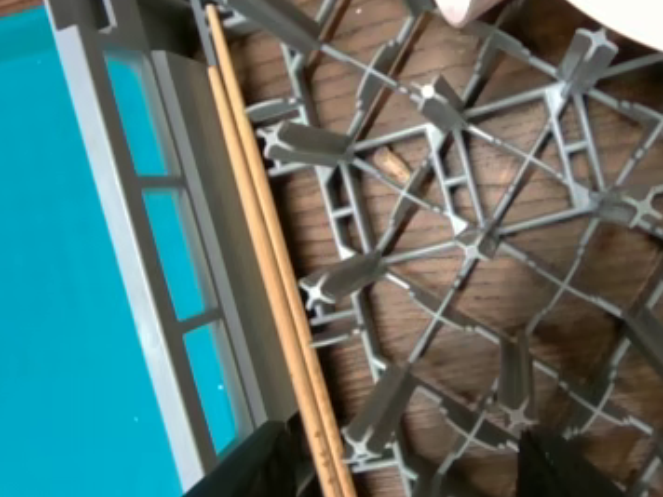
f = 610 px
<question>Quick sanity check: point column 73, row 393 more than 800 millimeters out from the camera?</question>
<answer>no</answer>
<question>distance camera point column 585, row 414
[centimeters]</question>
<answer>23.9 centimeters.</answer>
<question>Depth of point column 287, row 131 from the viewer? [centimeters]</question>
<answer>I'd estimate 20.4 centimeters.</answer>
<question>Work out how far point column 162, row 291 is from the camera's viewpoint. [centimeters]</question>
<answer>21.3 centimeters from the camera.</answer>
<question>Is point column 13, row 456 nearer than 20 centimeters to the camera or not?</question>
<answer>no</answer>
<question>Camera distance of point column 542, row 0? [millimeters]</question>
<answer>250 millimeters from the camera.</answer>
